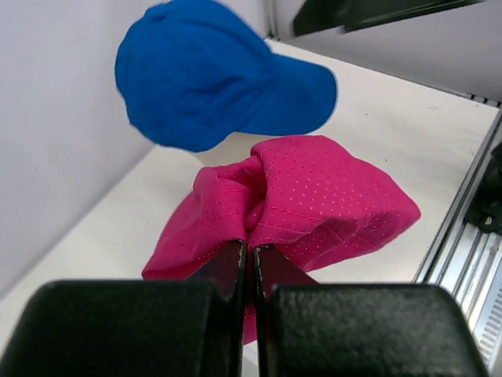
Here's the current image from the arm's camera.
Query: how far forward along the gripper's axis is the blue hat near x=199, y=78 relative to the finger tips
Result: Approx. 21.0 cm
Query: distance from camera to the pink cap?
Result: Approx. 10.9 cm
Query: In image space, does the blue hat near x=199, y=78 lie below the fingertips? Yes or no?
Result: No
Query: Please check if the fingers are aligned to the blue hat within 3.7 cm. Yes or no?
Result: No
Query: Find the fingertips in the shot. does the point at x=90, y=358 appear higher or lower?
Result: Lower
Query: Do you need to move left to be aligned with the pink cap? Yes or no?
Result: No
